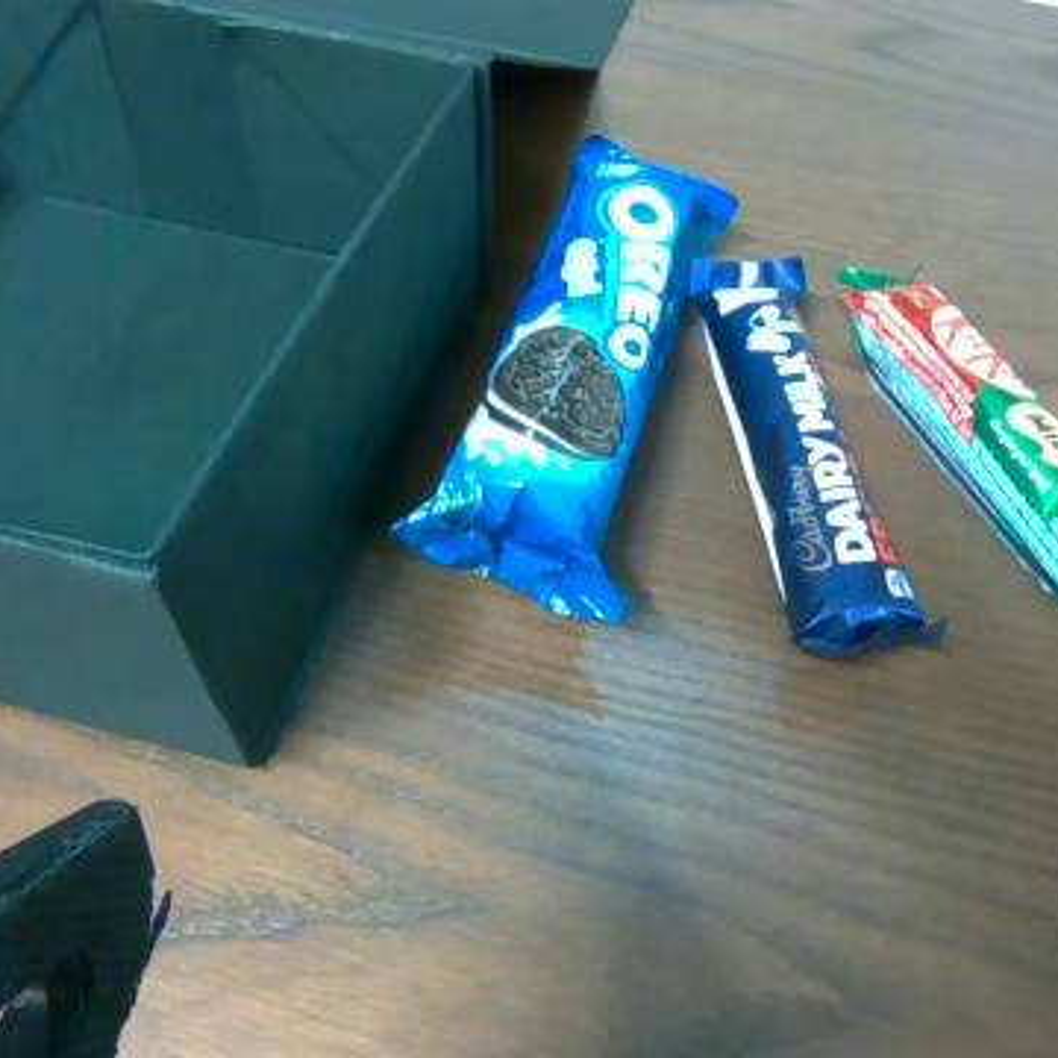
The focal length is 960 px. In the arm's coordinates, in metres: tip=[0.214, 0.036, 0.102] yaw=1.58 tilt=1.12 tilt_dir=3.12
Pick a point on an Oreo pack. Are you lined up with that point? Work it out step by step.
Oreo pack: at (512, 518)
Where the gripper would land if it went straight down: below the picture
Offset right in the picture ≈ -0.015 m
Offset up in the picture ≈ 0.108 m
Picture right, in the arm's axes = (cos(yaw), sin(yaw)) = (cos(1.58), sin(1.58)) = (-0.009, 1.000)
Picture up, in the arm's axes = (-sin(yaw), cos(yaw)) = (-1.000, -0.009)
Move = offset right * picture right + offset up * picture up = -0.015 * (-0.009, 1.000) + 0.108 * (-1.000, -0.009) = (-0.108, -0.016) m
Target = tip + move = (0.214, 0.036) + (-0.108, -0.016) = (0.106, 0.020) m
Distance to move = sqrt((-0.108)^2 + (-0.016)^2) = 0.109 m
Lined up (within 0.02 m)? 0.109 >= 0.02, so no
